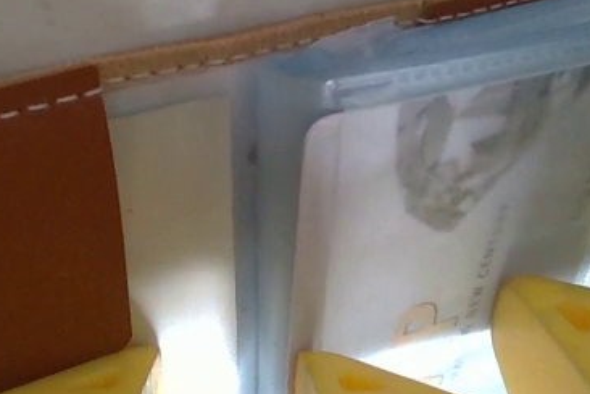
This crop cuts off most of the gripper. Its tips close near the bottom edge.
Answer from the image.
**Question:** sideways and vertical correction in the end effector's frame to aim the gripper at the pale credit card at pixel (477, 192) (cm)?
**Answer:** right: 3.4 centimetres; up: 2.8 centimetres

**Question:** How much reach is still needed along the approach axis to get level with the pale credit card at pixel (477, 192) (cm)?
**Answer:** approx. 0.6 centimetres

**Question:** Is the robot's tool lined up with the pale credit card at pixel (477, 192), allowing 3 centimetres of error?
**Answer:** nope

